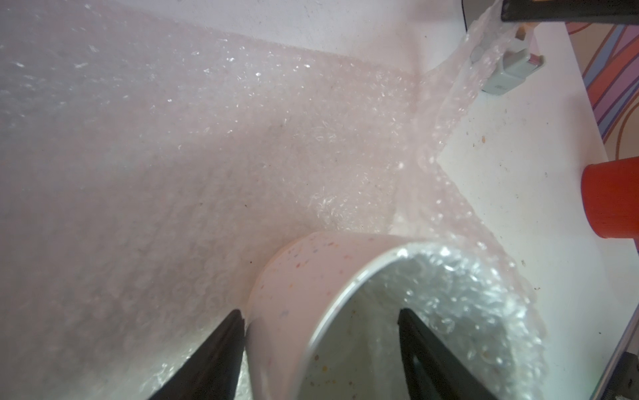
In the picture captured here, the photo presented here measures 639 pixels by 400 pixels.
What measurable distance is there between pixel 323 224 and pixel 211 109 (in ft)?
0.320

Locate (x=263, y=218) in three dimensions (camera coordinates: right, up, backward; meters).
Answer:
(-0.035, -0.012, -0.139)

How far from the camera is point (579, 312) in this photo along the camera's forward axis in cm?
27.5

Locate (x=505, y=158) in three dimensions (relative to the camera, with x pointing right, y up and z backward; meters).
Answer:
(0.209, 0.041, -0.252)

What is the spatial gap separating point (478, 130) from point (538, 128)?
0.413 ft

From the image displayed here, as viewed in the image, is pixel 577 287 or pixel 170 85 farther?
pixel 577 287

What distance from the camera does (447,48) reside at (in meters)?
0.234

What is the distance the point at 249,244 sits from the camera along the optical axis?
134mm

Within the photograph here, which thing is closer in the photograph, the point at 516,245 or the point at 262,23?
the point at 262,23

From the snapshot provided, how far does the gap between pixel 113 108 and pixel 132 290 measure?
88 mm

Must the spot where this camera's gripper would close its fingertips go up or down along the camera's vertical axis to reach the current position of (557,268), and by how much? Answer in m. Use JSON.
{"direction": "down", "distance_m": 0.030}

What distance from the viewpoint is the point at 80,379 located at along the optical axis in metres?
0.101

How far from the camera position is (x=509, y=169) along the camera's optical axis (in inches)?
9.92

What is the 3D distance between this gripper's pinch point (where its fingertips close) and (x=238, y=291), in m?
0.059

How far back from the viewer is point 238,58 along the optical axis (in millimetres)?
144

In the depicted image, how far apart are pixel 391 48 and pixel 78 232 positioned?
0.246 metres

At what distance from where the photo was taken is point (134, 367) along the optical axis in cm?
10.8

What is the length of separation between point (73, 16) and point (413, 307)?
22.3 cm

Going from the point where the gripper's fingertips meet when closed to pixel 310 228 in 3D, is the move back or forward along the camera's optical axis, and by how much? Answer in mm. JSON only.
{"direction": "forward", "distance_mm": 55}

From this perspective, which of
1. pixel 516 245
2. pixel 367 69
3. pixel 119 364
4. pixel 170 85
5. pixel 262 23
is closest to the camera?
pixel 119 364

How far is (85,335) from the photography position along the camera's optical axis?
103mm

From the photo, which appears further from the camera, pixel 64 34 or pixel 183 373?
pixel 64 34

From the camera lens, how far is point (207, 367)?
6.6 cm

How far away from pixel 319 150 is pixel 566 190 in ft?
1.181

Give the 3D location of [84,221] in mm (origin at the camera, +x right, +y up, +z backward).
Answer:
(-113, -11, -106)

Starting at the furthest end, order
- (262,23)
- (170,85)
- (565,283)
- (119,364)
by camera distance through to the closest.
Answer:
(565,283) → (262,23) → (170,85) → (119,364)

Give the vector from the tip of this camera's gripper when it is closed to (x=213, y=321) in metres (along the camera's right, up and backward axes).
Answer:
(-0.059, -0.014, -0.028)
